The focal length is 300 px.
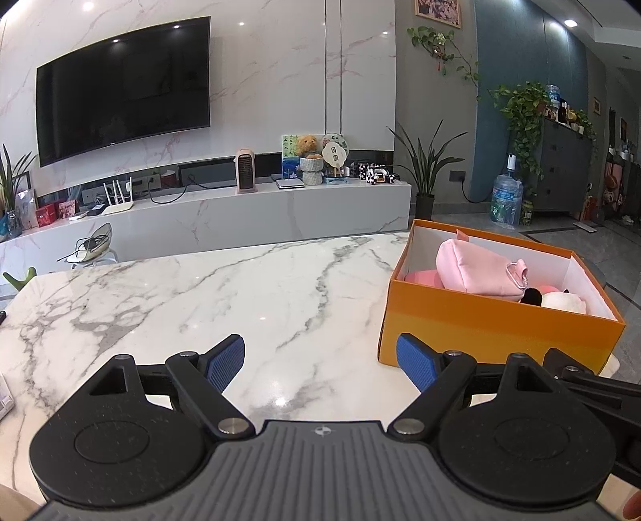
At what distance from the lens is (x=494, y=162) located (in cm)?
214.4

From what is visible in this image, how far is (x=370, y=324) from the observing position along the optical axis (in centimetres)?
40.9

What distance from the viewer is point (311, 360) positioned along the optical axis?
349 millimetres

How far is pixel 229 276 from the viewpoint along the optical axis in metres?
0.528

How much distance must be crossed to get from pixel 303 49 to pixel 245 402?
73.05 inches

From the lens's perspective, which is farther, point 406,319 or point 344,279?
point 344,279

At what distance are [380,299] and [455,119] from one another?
2075 millimetres

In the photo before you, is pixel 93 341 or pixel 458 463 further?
pixel 93 341

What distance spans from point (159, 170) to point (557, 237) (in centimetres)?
298.0

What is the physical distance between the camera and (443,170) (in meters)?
2.085

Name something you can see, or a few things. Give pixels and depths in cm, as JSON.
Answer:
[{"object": "marble table", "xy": [200, 288], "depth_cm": 49.0}]

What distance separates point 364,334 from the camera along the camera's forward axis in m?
0.391

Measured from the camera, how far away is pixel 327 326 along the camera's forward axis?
0.407m

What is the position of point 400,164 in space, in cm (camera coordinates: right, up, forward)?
(53.8, 72.6, 195.5)

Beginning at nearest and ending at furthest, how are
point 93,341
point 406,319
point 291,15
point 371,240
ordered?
point 406,319
point 93,341
point 371,240
point 291,15

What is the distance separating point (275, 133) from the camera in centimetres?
164.9

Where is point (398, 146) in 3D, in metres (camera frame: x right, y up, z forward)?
(0.520, 0.846, 1.896)

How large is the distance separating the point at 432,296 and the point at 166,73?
1728mm
